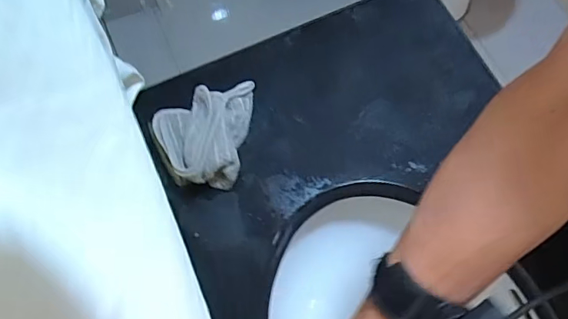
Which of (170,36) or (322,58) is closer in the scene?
(322,58)

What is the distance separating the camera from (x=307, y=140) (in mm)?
584

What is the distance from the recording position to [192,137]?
0.541m

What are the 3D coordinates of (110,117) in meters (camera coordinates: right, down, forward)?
(-0.053, -0.013, 0.145)

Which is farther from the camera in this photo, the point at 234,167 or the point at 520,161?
the point at 234,167

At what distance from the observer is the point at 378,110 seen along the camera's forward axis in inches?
23.44

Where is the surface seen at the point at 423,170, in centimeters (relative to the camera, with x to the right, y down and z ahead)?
(16.7, 1.3, 56.6)

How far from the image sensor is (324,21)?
647mm

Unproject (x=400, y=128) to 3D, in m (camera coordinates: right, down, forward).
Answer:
(0.143, -0.038, 0.586)

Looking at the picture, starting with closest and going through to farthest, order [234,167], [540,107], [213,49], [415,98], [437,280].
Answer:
[540,107] < [437,280] < [234,167] < [415,98] < [213,49]

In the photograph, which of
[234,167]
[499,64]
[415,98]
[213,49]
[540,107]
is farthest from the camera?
[213,49]

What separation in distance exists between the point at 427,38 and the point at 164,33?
129.6cm

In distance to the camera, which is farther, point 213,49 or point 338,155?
point 213,49

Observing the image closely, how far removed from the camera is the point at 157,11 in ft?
5.406

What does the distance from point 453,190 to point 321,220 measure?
0.913 feet

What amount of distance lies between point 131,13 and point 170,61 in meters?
0.267

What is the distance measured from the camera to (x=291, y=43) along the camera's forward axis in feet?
2.047

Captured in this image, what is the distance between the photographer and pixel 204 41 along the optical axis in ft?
6.121

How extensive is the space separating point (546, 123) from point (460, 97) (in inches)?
12.69

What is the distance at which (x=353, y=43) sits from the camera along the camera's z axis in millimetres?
630

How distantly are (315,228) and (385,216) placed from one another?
0.088 m

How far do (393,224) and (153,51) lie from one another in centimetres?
140.2

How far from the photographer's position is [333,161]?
57.5 centimetres
